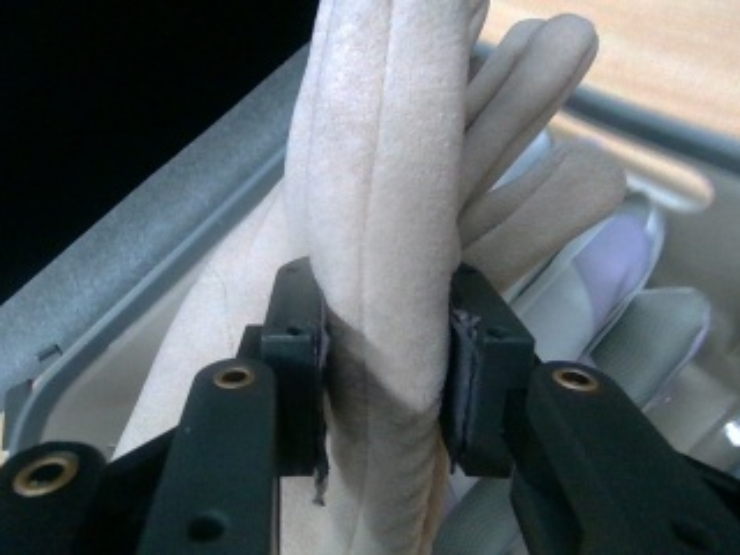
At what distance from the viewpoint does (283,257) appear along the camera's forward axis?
0.135 m

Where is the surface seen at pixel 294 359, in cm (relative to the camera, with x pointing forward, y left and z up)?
(7.5, 1.1, -1.2)

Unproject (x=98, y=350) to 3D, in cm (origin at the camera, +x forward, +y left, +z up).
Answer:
(21.7, 12.3, -3.3)

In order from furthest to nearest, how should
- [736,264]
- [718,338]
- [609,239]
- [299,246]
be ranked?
1. [718,338]
2. [736,264]
3. [609,239]
4. [299,246]

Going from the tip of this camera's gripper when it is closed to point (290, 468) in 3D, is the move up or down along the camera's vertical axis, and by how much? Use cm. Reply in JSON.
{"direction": "down", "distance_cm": 2.4}

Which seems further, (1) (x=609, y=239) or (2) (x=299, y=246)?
(1) (x=609, y=239)

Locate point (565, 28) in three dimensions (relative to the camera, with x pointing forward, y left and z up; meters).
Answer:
(0.112, -0.042, 0.054)

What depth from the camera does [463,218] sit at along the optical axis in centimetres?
11.4

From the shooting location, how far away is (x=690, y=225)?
7.55 inches

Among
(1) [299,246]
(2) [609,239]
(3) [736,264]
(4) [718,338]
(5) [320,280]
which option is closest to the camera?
(5) [320,280]

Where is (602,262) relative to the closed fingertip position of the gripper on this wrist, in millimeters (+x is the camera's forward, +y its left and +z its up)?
(47, -72, 11)

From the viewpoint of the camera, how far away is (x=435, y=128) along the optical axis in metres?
0.081

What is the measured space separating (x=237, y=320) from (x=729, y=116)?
0.263m

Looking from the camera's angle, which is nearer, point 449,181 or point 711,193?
point 449,181

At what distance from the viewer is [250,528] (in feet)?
0.150

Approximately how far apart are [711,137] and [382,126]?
0.135m

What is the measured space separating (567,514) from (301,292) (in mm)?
52

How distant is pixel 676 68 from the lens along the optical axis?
28.4cm

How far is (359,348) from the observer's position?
0.288 ft

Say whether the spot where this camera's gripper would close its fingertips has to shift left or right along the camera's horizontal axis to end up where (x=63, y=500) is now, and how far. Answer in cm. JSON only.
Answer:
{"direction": "left", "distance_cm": 3.0}

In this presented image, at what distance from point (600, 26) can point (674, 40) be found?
42 mm

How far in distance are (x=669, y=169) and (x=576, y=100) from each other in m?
0.041

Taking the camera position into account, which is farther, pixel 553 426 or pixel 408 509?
pixel 408 509

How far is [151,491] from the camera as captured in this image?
61 millimetres

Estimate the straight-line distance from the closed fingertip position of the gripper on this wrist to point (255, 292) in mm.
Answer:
38

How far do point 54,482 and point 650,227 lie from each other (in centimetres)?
19.9

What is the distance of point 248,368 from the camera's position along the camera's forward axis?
71 millimetres
